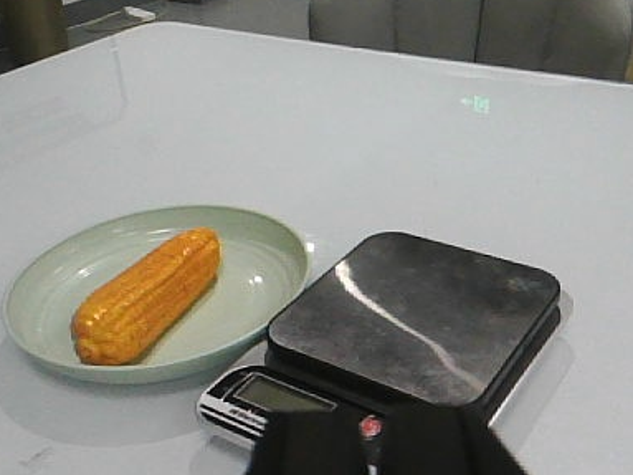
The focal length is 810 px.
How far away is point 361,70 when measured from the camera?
979 mm

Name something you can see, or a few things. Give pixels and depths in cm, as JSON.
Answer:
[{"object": "scale", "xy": [412, 316], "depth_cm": 46.5}]

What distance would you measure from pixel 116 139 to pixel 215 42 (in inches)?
13.26

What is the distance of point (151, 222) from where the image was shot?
0.625 metres

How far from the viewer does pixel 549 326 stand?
1.519 ft

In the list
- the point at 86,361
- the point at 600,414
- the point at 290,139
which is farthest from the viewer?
the point at 290,139

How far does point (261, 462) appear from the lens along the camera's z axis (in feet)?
0.326

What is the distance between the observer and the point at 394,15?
1.289 metres

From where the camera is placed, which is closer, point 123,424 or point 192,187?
point 123,424

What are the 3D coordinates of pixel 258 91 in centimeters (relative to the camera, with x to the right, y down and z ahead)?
(-6.6, -16.7, 94.1)

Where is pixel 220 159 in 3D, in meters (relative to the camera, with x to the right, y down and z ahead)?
(-0.091, -0.074, 0.781)

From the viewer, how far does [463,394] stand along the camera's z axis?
406 mm

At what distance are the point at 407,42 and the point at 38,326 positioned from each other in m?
0.906

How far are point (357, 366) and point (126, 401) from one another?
0.146 m

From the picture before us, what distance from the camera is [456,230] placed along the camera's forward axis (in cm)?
62.8

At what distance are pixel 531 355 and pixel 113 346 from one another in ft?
0.786

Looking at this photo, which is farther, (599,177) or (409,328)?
(599,177)

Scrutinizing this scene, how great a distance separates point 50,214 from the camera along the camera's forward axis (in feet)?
2.316
